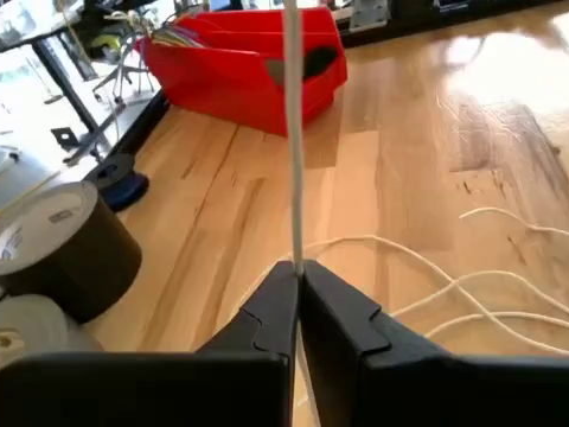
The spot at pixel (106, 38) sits 295.6 cm from the camera.
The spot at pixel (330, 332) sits 7.1 cm from the camera.
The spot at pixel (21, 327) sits 24.6 cm from the camera.
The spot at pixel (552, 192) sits 28.5 cm from the camera.
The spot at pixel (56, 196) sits 33.1 cm from the camera.
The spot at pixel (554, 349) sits 20.9 cm from the camera.
